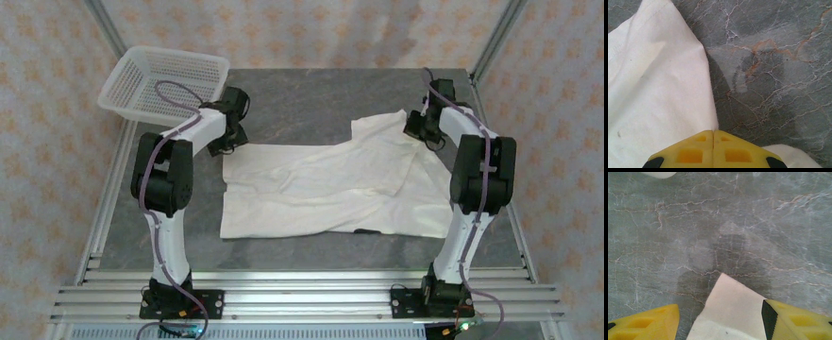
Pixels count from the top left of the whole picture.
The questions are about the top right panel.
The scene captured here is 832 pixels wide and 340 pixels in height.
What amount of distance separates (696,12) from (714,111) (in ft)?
0.247

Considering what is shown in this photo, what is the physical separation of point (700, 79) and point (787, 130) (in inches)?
2.81

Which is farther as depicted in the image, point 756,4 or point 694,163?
point 756,4

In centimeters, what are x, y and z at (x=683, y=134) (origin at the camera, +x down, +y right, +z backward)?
(3.9, -2.8, -13.0)

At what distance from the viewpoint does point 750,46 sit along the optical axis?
11.8 cm

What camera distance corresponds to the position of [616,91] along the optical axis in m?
0.134

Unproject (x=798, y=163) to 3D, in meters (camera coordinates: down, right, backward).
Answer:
(0.054, 0.053, -0.117)

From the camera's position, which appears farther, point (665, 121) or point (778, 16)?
point (665, 121)

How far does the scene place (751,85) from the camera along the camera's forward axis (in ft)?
0.398

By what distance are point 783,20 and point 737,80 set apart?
5.2cm

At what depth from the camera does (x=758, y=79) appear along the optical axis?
12.0 centimetres

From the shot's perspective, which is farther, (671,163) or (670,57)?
(670,57)

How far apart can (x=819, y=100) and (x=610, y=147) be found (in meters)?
0.172

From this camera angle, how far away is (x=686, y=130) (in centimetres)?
13.0

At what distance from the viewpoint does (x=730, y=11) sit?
119 millimetres

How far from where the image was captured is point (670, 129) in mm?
133

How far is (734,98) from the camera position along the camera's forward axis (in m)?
0.125

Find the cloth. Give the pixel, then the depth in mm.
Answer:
[648, 86], 133 mm
